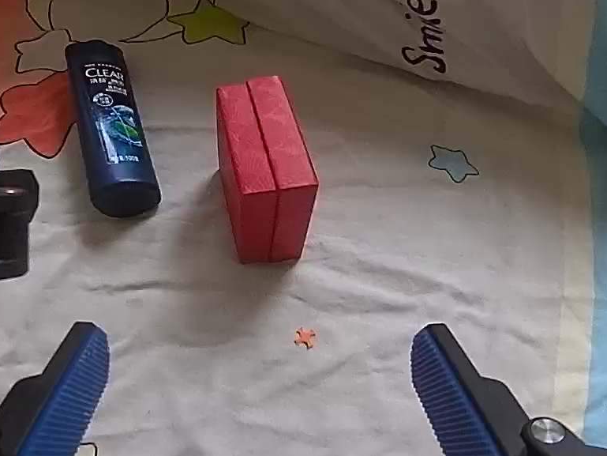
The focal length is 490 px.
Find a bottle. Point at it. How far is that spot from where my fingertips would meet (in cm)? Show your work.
Where the fingertips would meet: pixel (262, 339), depth ~ 12.9 cm
Bottle: pixel (122, 182), depth ~ 25.1 cm
Ahead = object depth - fingertip depth = 25.1 - 12.9 = 12.2 cm
Right of the fingertips ~ -7.3 cm
Down from the fingertips ~ -4.8 cm
Straight-line distance = sqrt(ahead**2 + right**2 + down**2) = sqrt(12.2**2 + (-7.3)**2 + (-4.8)**2) = 15.0 cm
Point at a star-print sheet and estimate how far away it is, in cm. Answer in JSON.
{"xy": [570, 83], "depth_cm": 28.3}
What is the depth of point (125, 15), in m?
0.375
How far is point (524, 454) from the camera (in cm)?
7.0
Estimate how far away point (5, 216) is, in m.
0.091
